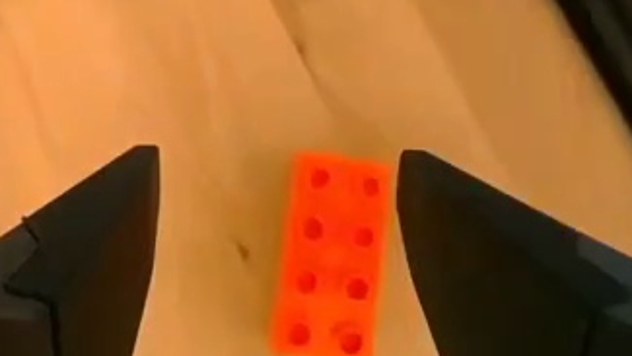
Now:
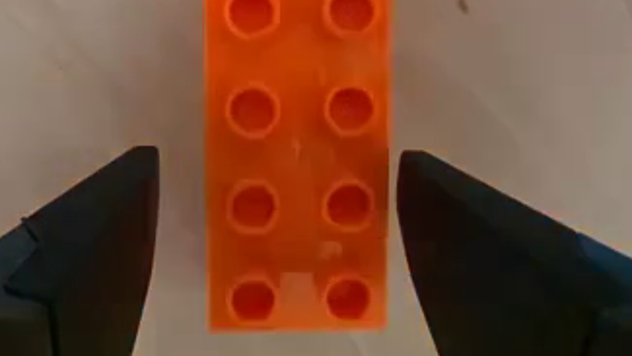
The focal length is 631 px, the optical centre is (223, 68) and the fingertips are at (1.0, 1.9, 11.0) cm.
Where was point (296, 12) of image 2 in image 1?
[341, 182]
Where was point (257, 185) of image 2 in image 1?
[309, 271]
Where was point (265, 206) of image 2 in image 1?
[312, 283]
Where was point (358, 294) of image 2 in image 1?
[356, 341]
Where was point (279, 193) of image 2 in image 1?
[320, 277]
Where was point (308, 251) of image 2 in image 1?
[332, 312]
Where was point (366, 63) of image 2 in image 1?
[373, 215]
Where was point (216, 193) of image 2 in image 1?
[287, 273]
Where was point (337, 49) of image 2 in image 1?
[360, 205]
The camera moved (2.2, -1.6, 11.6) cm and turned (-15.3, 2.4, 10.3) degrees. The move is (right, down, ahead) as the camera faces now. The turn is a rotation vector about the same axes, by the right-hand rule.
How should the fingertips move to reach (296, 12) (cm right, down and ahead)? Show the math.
In image 1: (341, 182)
Lens distortion: small, but the shift is too small to rely on once the turn is undone
Depth by eye ≈ 10.1 cm
Right of the camera = (x − centre x) × depth ÷ focal length = (296 − 223) × 10.1 ÷ 631 = 1.2 cm
Down from the camera = (y − centre y) × depth ÷ focal length = (12 − 68) × 10.1 ÷ 631 = -0.9 cm
Offset = (right, down, depth) − fingertips = (1.2, -0.9, 10.1) − (1.0, 1.9, 11.0) = (0.2, -2.8, -0.9) cm
Would closing now pinch that exact spot? no
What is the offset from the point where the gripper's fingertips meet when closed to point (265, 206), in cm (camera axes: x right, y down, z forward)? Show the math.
In image 1: (312, 283)
Lens distortion: small
Without the rotation = (312, 283) rotated by (15.3, -2.4, -10.3) degrees = (302, 91)
Disparity in y = 91 − 206 = -115 px
Pixels from centre = 91 − 68 = 23 px
Depth = (focal length × move down − pixels from centre × move ahead) ÷ disparity = (631 × (-1.6) − 23 × 11.6) ÷ (-115) = (-1009.6 − 266.8) ÷ (-115) = -1276.4 ÷ (-115) = 11.1 cm
Right of the camera = (x − centre x) × depth ÷ focal length = (265 − 223) × 11.1 ÷ 631 = 0.7 cm
Down from the camera = (y − centre y) × depth ÷ focal length = (206 − 68) × 11.1 ÷ 631 = 2.4 cm
Offset = (right, down, depth) − fingertips = (0.7, 2.4, 11.1) − (1.0, 1.9, 11.0) = (-0.3, 0.5, 0.1) cm
Would closing now pinch that exact spot? yes
